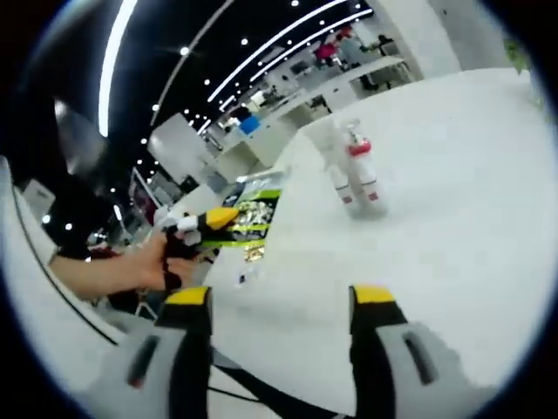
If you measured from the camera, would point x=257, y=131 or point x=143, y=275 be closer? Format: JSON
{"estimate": "point x=143, y=275"}

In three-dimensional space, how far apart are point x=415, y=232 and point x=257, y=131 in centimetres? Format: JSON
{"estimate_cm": 281.6}

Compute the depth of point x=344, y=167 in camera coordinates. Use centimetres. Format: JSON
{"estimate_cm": 28.9}

